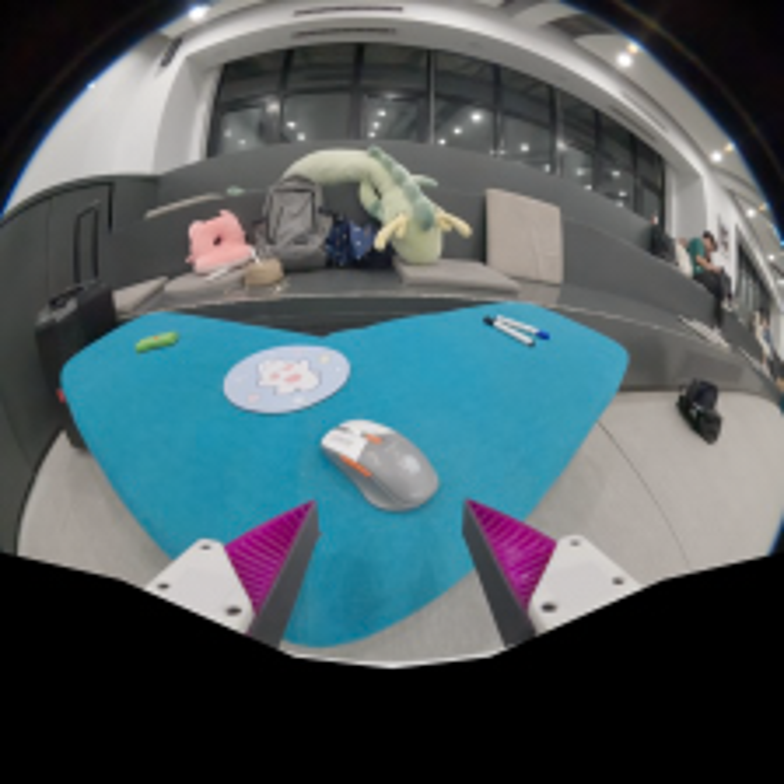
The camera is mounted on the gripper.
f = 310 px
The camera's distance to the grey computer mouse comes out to 10.3 inches.
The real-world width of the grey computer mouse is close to 2.3 inches.
